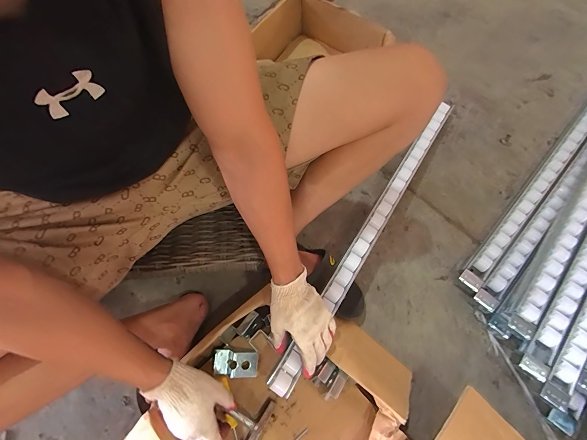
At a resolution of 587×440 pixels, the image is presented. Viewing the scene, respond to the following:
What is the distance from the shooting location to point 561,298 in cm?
58.7

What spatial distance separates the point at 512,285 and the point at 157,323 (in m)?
0.727

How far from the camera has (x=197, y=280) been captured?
68.3cm

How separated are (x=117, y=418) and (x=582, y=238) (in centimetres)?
102.9

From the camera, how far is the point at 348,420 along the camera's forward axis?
55.0cm

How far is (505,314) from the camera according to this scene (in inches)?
23.97

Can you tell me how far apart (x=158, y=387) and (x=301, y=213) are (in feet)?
1.127

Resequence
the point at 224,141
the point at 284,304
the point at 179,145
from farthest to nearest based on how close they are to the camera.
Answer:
the point at 284,304 > the point at 179,145 > the point at 224,141

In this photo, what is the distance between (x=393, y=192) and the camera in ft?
2.125

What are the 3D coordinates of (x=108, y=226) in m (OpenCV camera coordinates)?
(-0.255, 0.009, 0.406)

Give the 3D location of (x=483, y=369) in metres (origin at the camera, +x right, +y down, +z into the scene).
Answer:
(0.404, 0.318, 0.625)

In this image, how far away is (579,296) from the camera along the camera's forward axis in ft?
1.915

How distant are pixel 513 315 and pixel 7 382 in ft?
2.696

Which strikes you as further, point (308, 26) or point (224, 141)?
point (308, 26)

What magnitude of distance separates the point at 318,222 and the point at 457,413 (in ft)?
1.468

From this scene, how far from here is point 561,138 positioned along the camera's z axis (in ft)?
2.573

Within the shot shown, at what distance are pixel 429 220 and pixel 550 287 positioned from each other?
0.850 ft

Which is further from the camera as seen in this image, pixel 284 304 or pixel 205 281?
pixel 205 281

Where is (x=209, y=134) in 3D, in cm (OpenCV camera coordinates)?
(-9.2, -9.3, 31.9)

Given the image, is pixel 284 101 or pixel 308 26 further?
pixel 308 26

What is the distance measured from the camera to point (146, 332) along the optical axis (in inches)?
20.48

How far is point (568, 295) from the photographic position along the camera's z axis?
58.7 cm

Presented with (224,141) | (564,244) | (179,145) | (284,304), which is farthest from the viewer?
(564,244)
